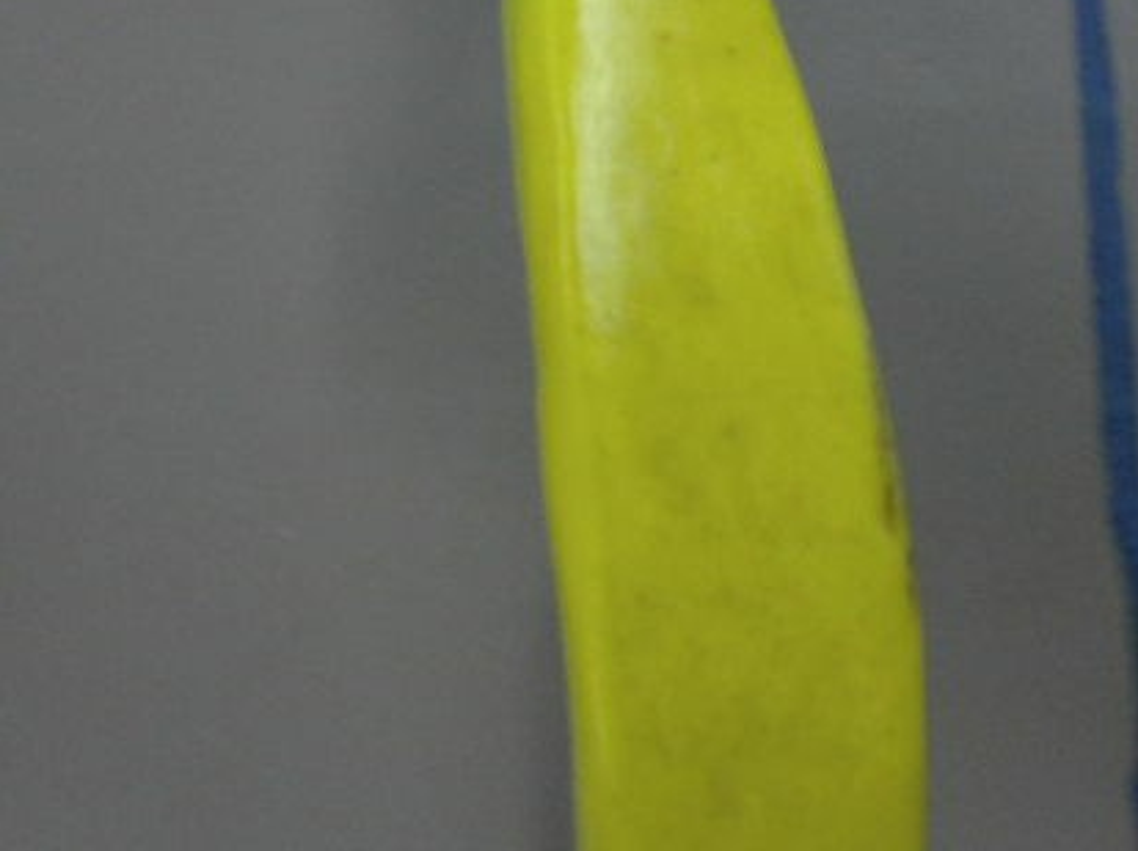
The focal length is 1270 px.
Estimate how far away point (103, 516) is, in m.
0.389
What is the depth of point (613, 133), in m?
0.129
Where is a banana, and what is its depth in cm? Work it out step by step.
Position in the image: (731, 543)
Edge pixels: (538, 392), (873, 362)
Size in the image = √((873 − 538)² + (392 − 362)²) = 336 px
Actual size ≈ 3.4 cm
Distance = focal length × actual size ÷ size in the image = 1270 × 3.4 ÷ 336 = 12.9 cm
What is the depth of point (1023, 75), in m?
0.355
